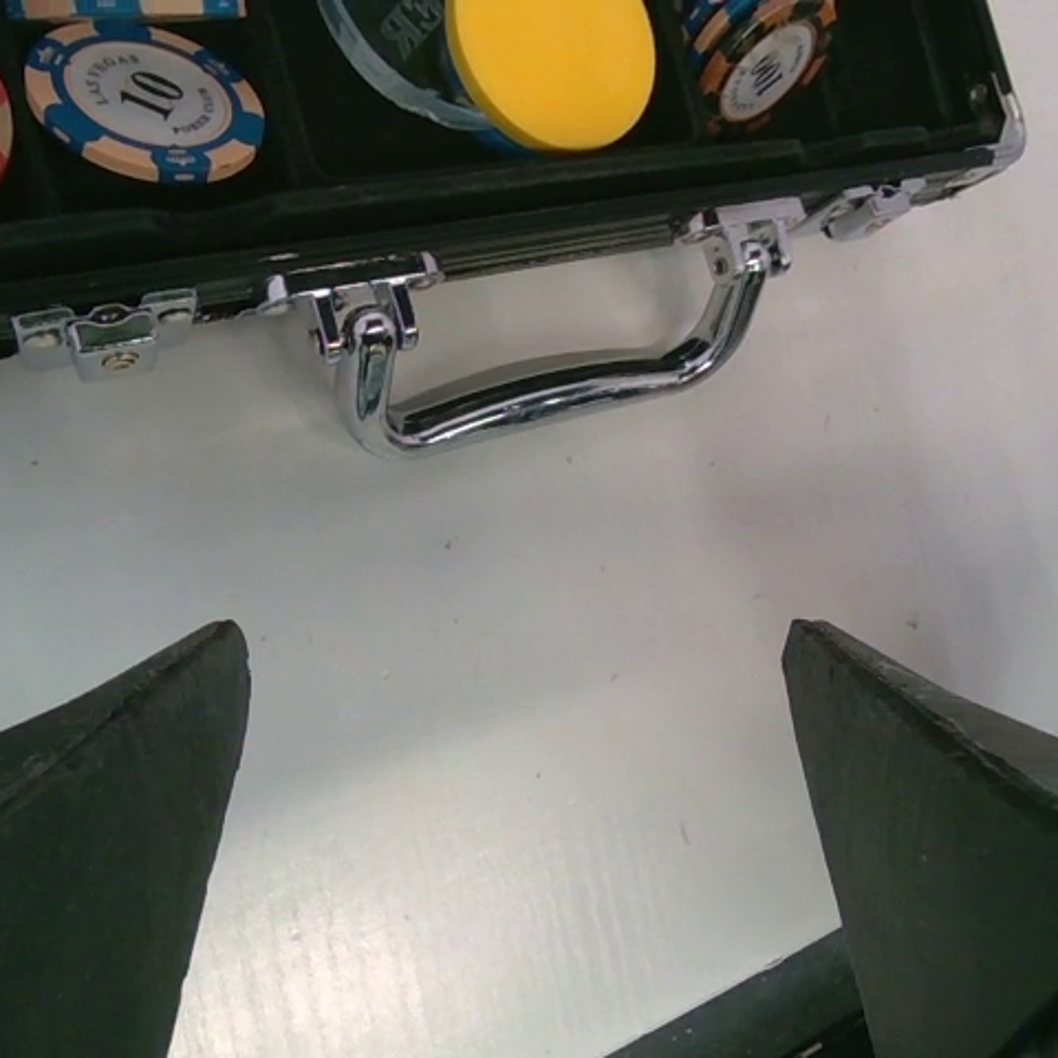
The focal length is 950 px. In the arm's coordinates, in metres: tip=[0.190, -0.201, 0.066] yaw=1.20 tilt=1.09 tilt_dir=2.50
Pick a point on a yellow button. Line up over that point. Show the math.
Yellow button: at (552, 56)
Going straight down, the gripper lands at: (391, 651)
Error right in the picture ≈ 0.023 m
Error up in the picture ≈ 0.126 m
Picture right, in the arm's axes = (cos(yaw), sin(yaw)) = (cos(1.20), sin(1.20)) = (0.362, 0.932)
Picture up, in the arm's axes = (-sin(yaw), cos(yaw)) = (-0.932, 0.362)
Move = error right × picture right + error up × picture up = 0.023 × (0.362, 0.932) + 0.126 × (-0.932, 0.362) = (-0.109, 0.067) m
Target = tip + move = (0.190, -0.201) + (-0.109, 0.067) = (0.081, -0.134) m
Distance to move = √((-0.109)² + 0.067²) = 0.128 m
Lined up before moving (within 0.02 m)? 0.128 ≥ 0.02, so no
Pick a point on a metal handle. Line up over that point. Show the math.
Metal handle: at (499, 402)
Going straight down, the gripper lands at: (391, 651)
Error right in the picture ≈ 0.020 m
Error up in the picture ≈ 0.054 m
Picture right, in the arm's axes = (cos(yaw), sin(yaw)) = (cos(1.20), sin(1.20)) = (0.362, 0.932)
Picture up, in the arm's axes = (-sin(yaw), cos(yaw)) = (-0.932, 0.362)
Move = error right × picture right + error up × picture up = 0.020 × (0.362, 0.932) + 0.054 × (-0.932, 0.362) = (-0.043, 0.038) m
Target = tip + move = (0.190, -0.201) + (-0.043, 0.038) = (0.147, -0.163) m
Distance to move = √((-0.043)² + 0.038²) = 0.057 m
Lined up before moving (within 0.02 m)? 0.057 ≥ 0.02, so no
